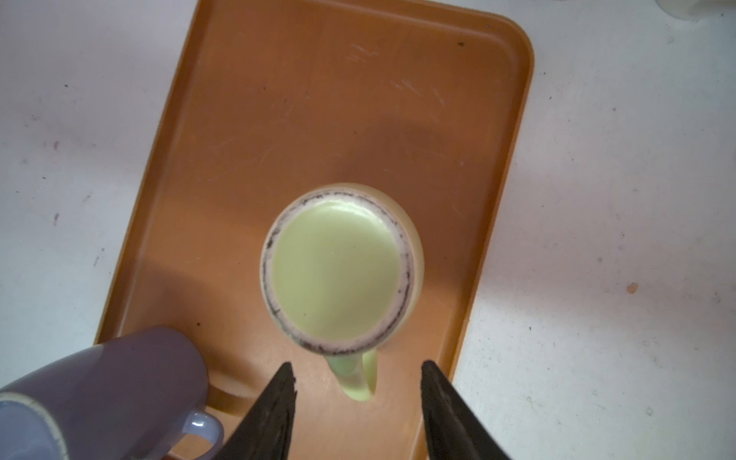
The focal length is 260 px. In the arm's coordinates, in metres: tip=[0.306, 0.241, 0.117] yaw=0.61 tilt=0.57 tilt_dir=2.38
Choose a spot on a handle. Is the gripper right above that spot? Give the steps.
Handle: pixel (203, 425)
Going straight down, the gripper lands at: (367, 313)
Gap right in the picture ~ -0.114 m
Gap up in the picture ~ -0.069 m
Picture right, in the arm's axes = (cos(yaw), sin(yaw)) = (cos(0.61), sin(0.61)) = (0.820, 0.573)
Picture up, in the arm's axes = (-sin(yaw), cos(yaw)) = (-0.573, 0.820)
Move = gap right * picture right + gap up * picture up = -0.114 * (0.820, 0.573) + (-0.069) * (-0.573, 0.820) = (-0.054, -0.122) m
Target = tip + move = (0.306, 0.241) + (-0.054, -0.122) = (0.252, 0.119) m
Distance to move = sqrt((-0.054)**2 + (-0.122)**2) = 0.133 m
Lined up (within 0.02 m)? 0.133 >= 0.02, so no
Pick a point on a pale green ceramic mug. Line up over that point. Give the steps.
Pale green ceramic mug: pixel (341, 257)
Going straight down, the gripper lands at: (367, 313)
Gap right in the picture ~ -0.002 m
Gap up in the picture ~ 0.041 m
Picture right, in the arm's axes = (cos(yaw), sin(yaw)) = (cos(0.61), sin(0.61)) = (0.820, 0.573)
Picture up, in the arm's axes = (-sin(yaw), cos(yaw)) = (-0.573, 0.820)
Move = gap right * picture right + gap up * picture up = -0.002 * (0.820, 0.573) + 0.041 * (-0.573, 0.820) = (-0.025, 0.032) m
Target = tip + move = (0.306, 0.241) + (-0.025, 0.032) = (0.281, 0.273) m
Distance to move = sqrt((-0.025)**2 + 0.032**2) = 0.041 m
Lined up before the move (within 0.02 m)? 0.041 >= 0.02, so no
